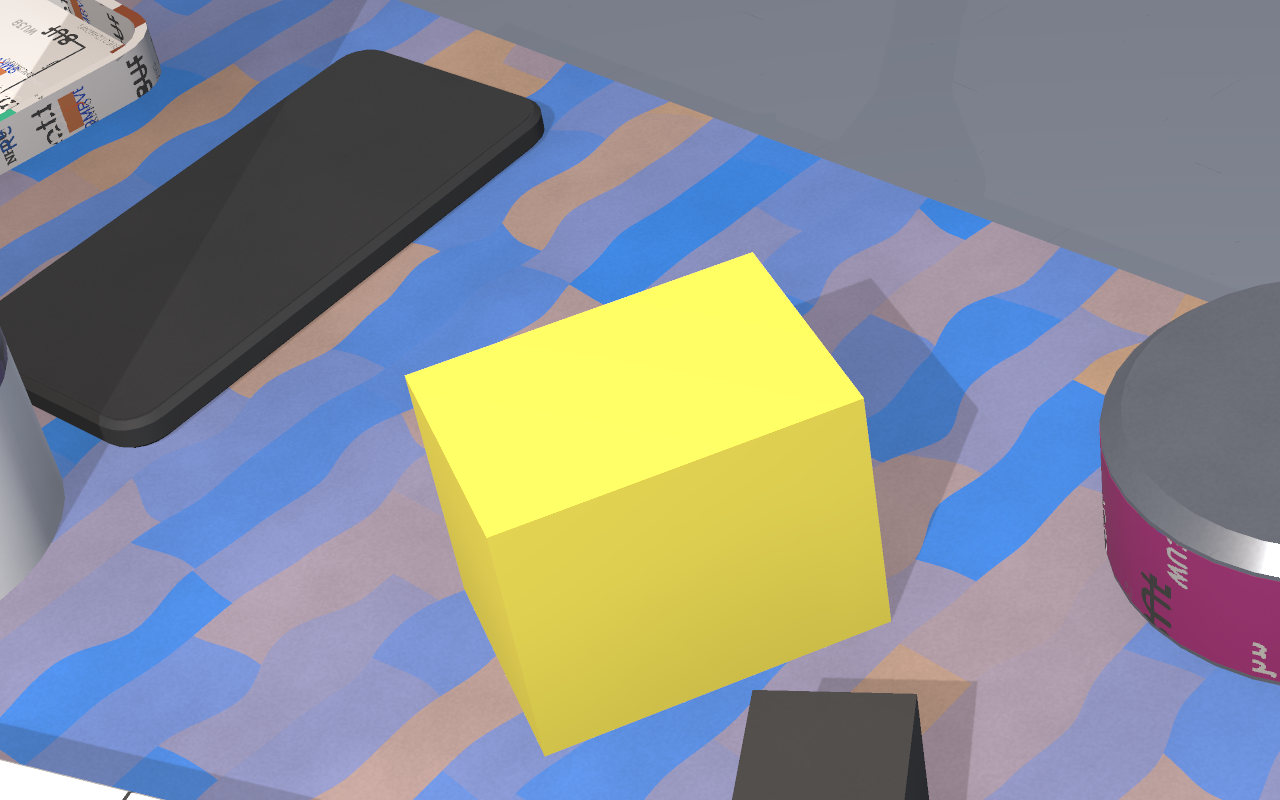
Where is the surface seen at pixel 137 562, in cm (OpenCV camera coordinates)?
(-10.7, 3.5, 51.1)

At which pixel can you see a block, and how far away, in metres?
(655, 498), 0.423 metres

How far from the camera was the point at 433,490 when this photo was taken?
1.685ft

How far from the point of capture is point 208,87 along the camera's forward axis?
2.163 ft

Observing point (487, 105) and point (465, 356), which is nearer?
point (465, 356)

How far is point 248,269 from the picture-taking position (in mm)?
574

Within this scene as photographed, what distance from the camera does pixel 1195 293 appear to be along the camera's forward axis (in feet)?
6.011

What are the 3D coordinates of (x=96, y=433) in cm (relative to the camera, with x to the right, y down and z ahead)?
(-12.3, 0.8, 54.2)

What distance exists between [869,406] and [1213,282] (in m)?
1.386

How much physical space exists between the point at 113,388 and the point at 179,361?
0.016 meters

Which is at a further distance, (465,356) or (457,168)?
(457,168)

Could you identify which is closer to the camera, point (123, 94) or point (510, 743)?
point (510, 743)

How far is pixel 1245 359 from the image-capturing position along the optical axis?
45.2 cm

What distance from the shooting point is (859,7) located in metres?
2.229

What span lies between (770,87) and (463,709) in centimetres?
172.6

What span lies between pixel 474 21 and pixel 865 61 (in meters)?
0.403

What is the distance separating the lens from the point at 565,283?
56.4 cm

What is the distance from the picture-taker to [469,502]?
16.61 inches
